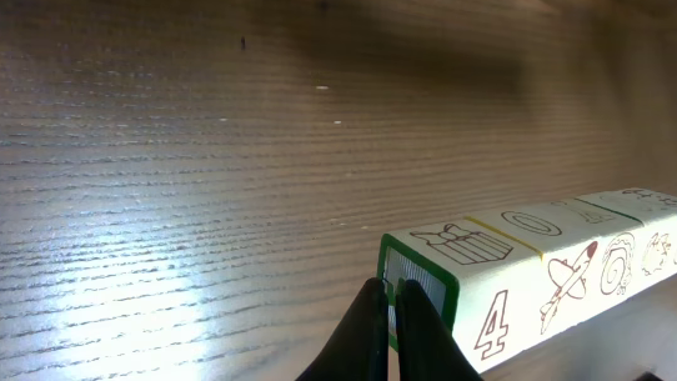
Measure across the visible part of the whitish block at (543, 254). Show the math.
True size: about 4.3 cm
Endpoints: (534, 205), (558, 332)
Apparent size = sqrt((558 - 534)^2 + (332 - 205)^2) = 129 px
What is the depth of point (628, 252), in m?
0.142
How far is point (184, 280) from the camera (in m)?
0.167
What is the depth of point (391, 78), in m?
0.201
